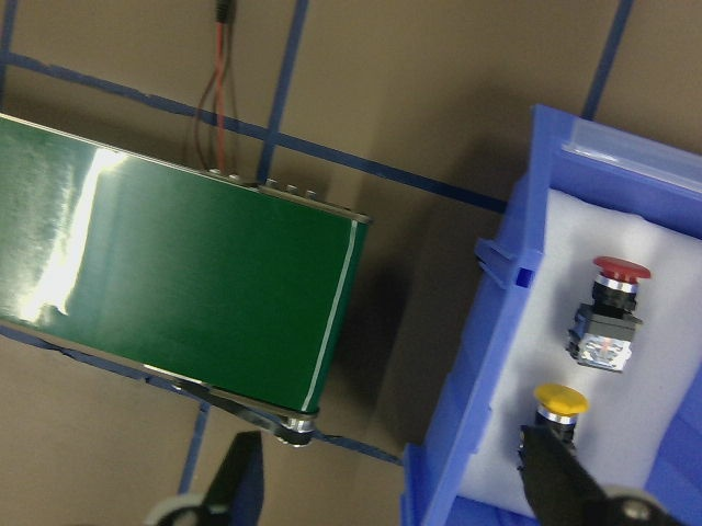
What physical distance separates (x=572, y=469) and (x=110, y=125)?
434 mm

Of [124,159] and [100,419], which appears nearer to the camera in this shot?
[124,159]

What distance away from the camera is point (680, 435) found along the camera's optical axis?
0.390 meters

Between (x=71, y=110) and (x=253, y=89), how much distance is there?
0.159m

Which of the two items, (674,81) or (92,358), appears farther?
(92,358)

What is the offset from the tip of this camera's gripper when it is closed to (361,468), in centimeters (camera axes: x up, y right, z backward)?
(-12.8, -0.4, -30.0)

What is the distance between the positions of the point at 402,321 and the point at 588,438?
0.177m

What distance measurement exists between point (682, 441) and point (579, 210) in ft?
0.636

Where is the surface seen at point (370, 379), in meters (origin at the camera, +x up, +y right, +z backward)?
(-0.102, 0.015, -0.446)

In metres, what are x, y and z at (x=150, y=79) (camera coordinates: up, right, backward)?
(0.152, -0.167, -0.421)

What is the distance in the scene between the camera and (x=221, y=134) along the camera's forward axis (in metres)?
0.423

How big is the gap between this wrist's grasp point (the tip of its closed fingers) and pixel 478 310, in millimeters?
234

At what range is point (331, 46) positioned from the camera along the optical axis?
405mm

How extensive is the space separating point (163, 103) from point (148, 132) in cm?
2.7

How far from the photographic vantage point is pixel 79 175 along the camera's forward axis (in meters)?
0.367

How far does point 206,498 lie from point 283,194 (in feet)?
0.874

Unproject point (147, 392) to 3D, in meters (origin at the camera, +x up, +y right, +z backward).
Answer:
(-0.119, -0.188, -0.467)

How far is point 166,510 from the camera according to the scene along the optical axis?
482 millimetres

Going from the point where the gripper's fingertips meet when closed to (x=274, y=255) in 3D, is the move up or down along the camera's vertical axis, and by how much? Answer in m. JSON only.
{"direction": "up", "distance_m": 0.063}

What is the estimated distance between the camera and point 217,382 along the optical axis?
38.2 cm

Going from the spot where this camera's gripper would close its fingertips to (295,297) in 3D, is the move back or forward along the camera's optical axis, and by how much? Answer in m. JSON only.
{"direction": "forward", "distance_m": 0.209}

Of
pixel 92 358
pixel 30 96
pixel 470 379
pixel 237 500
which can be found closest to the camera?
pixel 237 500

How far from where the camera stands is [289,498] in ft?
1.546

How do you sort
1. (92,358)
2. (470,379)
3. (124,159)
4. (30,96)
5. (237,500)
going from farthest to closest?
1. (92,358)
2. (30,96)
3. (124,159)
4. (470,379)
5. (237,500)

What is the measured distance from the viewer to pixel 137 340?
38.2 centimetres

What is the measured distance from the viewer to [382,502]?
18.27 inches

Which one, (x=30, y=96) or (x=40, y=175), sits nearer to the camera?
(x=40, y=175)
